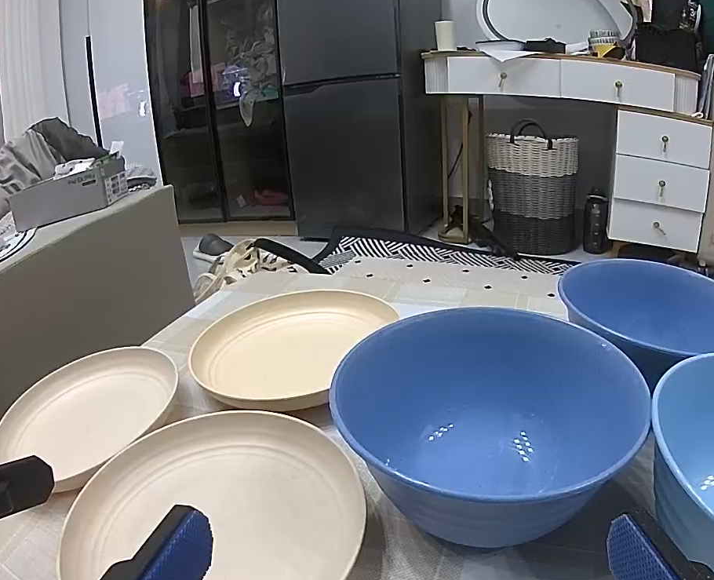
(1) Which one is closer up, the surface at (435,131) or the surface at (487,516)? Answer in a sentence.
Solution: That would be the surface at (487,516).
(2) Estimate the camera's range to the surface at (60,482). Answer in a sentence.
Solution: The camera is 0.29 m from the surface at (60,482).
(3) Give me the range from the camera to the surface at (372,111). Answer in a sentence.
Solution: It's about 1.70 m away.
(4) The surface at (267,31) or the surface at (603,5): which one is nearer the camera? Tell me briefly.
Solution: The surface at (603,5), I think.
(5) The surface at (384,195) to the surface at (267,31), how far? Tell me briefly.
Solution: Just about 0.92 m.
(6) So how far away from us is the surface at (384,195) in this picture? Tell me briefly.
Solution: 1.83 m.
